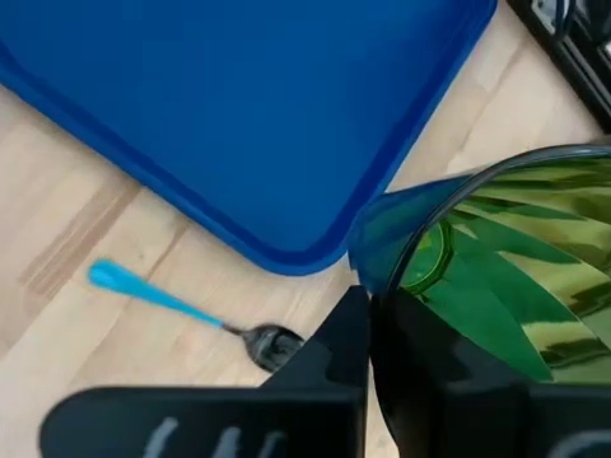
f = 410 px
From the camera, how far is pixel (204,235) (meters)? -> 0.353
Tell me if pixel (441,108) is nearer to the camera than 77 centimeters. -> yes
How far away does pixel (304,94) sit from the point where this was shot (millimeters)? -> 390
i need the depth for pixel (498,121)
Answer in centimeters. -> 48.1
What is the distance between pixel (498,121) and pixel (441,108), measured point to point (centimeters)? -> 8.6
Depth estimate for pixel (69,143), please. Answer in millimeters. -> 319
